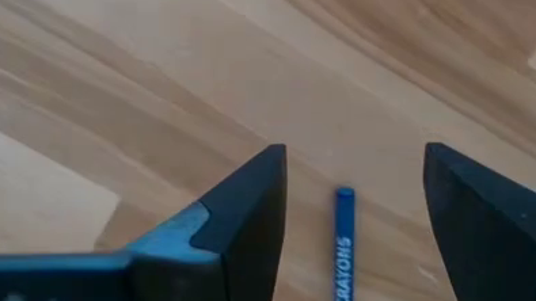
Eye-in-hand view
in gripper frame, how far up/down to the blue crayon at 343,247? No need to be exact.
down 0.08 m
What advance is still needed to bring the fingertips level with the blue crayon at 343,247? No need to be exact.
0.06 m
